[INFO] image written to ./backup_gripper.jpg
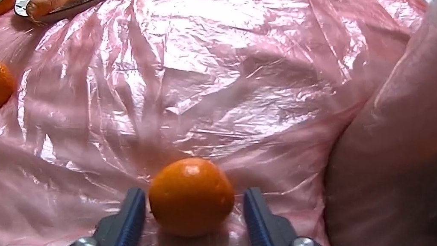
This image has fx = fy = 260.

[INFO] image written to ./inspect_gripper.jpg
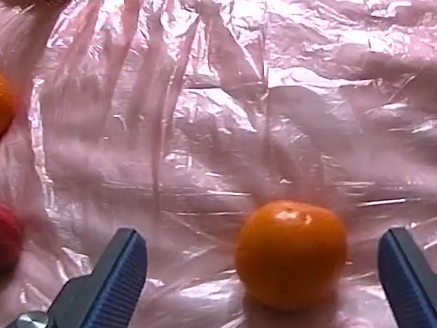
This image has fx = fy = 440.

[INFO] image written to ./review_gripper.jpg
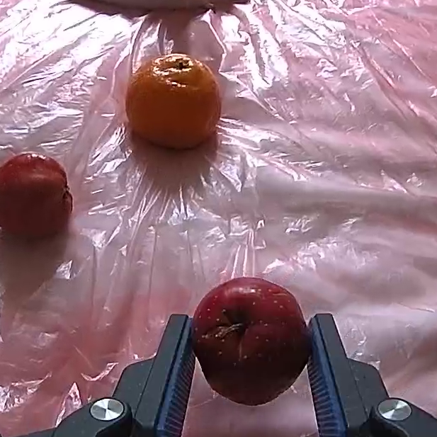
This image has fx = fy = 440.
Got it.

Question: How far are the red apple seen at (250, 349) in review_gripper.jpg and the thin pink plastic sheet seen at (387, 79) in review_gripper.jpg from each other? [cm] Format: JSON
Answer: {"result_cm": 20.1}

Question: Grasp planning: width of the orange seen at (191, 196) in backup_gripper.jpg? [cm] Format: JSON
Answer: {"result_cm": 3.6}

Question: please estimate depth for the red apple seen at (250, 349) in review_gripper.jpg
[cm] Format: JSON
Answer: {"result_cm": 9.9}

